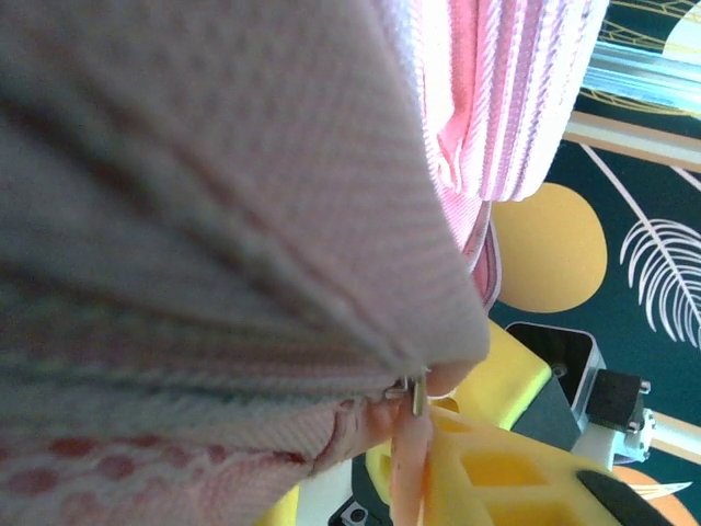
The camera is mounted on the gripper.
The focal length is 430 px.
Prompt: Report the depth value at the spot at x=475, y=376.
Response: 11.4 cm

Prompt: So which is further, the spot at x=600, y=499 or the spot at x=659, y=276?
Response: the spot at x=659, y=276

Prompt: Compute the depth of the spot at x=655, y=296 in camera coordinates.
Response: 55.1 cm

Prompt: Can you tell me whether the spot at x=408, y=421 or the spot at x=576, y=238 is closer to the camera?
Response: the spot at x=408, y=421

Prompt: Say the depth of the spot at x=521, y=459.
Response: 7.0 cm

